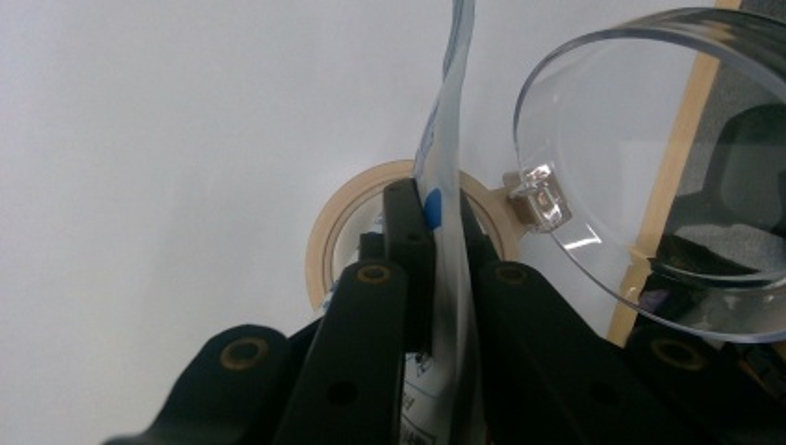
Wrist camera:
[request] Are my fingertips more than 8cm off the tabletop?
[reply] yes
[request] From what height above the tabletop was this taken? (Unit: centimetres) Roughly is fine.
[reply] 24cm
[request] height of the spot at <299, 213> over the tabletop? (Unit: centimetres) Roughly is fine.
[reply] 0cm
